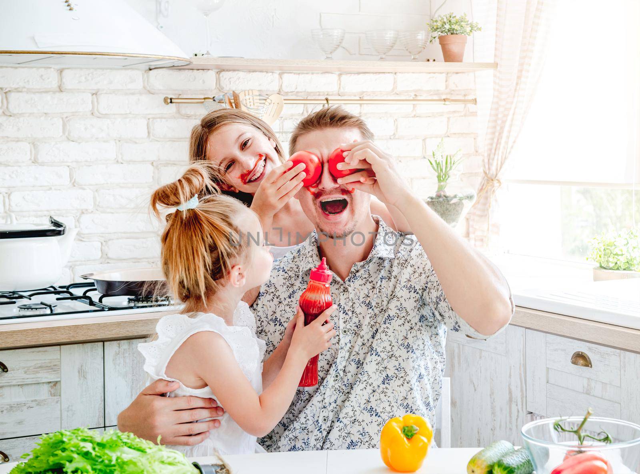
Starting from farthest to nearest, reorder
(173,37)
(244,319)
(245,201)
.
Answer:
(173,37), (245,201), (244,319)

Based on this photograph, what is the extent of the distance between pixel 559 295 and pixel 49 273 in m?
1.72

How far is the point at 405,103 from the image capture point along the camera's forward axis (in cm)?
317

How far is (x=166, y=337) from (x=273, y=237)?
82 cm

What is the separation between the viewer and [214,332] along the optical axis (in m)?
1.41

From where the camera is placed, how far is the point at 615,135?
2.77 meters

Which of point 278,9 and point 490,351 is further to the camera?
point 278,9

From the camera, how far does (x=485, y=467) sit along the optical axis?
945mm

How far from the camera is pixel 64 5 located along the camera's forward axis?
2166 mm

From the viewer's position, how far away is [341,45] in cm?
306

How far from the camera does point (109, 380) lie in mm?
2023

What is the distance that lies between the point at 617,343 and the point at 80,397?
1583mm

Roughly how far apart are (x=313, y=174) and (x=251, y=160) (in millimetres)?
473

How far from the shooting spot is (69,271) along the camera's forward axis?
8.84 ft

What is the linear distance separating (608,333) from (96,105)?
2.12 m

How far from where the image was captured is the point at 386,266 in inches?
64.4

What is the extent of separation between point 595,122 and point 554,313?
1.28m

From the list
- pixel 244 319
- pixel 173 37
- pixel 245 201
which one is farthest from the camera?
pixel 173 37

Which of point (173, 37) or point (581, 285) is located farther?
point (173, 37)

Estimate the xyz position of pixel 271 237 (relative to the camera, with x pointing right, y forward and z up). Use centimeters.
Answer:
(-17, 221, 0)

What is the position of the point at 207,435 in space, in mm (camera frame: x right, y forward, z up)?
(-247, 1411, -436)

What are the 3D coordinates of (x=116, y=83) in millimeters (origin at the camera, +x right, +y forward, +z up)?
(-856, 2697, 646)
